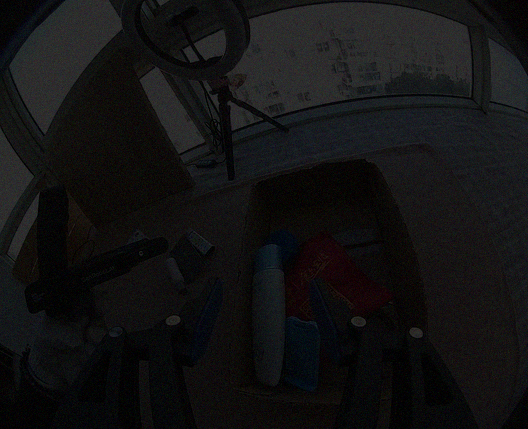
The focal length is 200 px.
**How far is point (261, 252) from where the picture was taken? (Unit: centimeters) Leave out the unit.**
21.8

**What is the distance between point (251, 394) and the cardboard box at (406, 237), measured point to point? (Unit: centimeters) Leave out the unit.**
19.8

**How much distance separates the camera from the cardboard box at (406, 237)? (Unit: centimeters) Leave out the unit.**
16.0

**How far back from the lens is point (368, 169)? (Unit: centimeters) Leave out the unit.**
23.5

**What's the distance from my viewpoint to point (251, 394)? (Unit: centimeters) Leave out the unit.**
12.9

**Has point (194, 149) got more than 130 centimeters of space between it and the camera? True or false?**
False.

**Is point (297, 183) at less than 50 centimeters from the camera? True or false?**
True.

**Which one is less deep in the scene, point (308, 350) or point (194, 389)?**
point (308, 350)

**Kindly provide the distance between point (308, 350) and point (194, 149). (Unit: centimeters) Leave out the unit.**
58.9

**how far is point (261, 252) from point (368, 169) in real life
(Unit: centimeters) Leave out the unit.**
17.4

